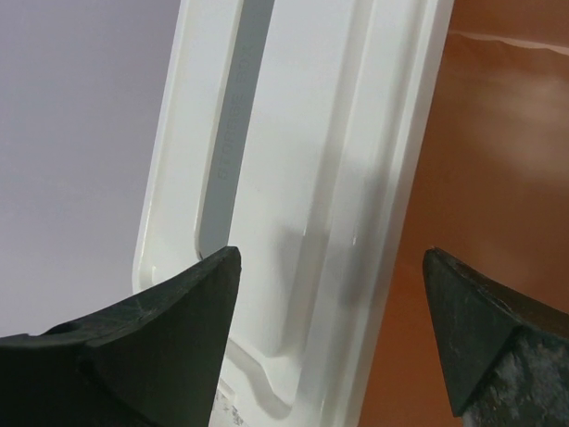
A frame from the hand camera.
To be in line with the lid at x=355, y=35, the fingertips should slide 0.009 m right.
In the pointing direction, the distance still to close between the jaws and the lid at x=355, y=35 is 0.066 m.
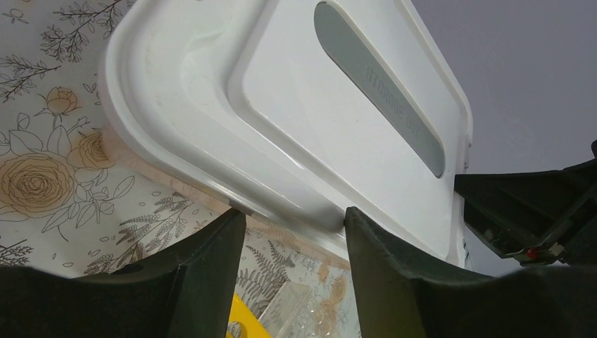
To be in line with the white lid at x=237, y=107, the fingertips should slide 0.023 m left.
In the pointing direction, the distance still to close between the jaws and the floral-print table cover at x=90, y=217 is 0.028 m.
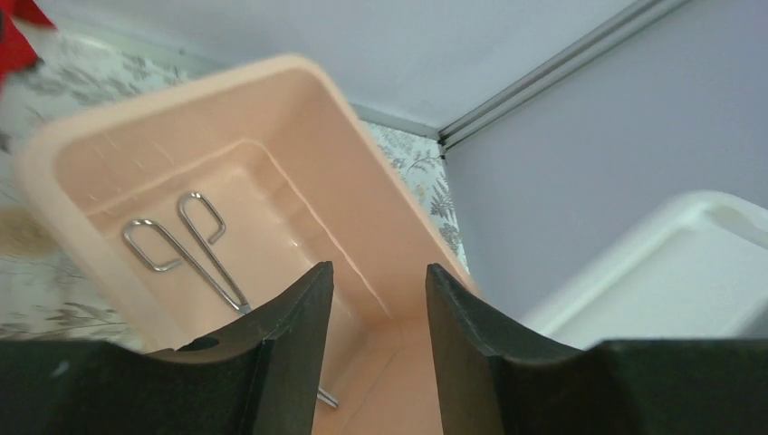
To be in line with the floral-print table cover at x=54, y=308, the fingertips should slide 0.231 m left.
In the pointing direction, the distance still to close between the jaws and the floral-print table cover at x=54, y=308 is 0.045 m.
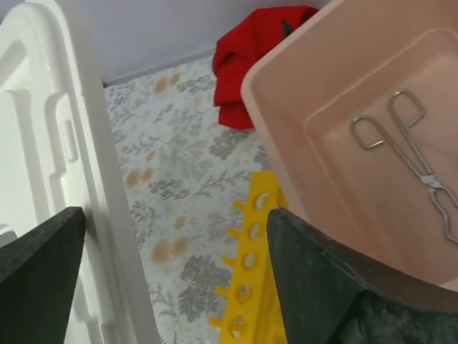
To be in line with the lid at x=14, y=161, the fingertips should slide 0.073 m left.
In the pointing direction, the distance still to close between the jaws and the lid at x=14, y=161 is 0.040 m.
